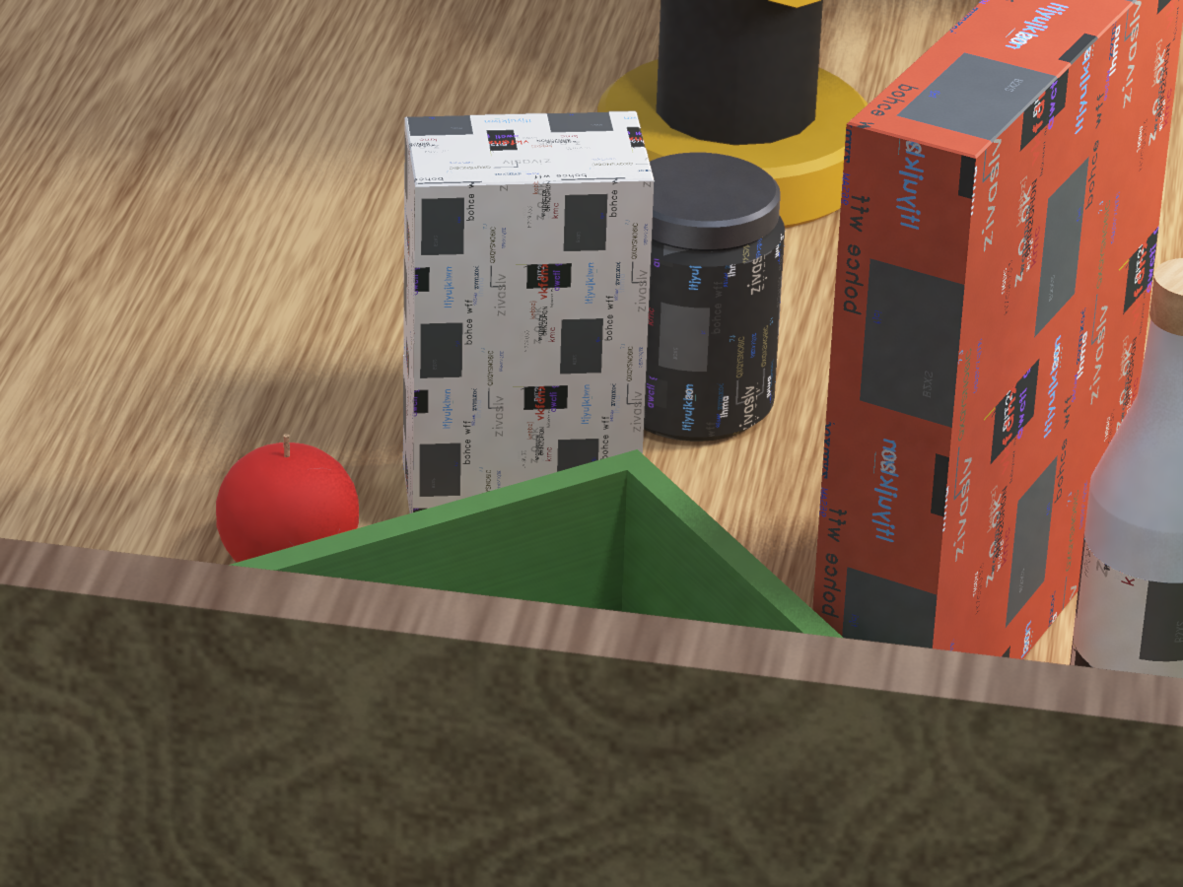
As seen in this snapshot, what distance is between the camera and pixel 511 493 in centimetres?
164.7

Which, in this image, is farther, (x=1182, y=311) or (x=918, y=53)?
(x=918, y=53)

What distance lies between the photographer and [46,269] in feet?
6.386

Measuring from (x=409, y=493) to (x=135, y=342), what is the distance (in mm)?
196

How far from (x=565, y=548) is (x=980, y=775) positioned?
2.301 ft

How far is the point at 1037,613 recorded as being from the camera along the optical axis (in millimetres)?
1687

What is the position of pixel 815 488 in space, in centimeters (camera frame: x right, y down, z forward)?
(10.0, 2.0, 179.8)

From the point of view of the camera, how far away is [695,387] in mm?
1807

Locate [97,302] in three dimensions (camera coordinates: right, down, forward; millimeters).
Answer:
(-235, -67, 1921)

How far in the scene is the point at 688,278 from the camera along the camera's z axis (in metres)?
1.778

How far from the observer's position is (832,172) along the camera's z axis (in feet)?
6.554

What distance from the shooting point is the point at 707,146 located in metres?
2.000

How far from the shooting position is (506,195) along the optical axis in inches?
65.70

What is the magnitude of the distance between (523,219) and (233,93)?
0.473m

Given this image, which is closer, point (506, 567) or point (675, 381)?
point (506, 567)

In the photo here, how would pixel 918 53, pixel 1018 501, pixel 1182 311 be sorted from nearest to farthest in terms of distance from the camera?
1. pixel 1182 311
2. pixel 1018 501
3. pixel 918 53

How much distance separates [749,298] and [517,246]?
0.149m
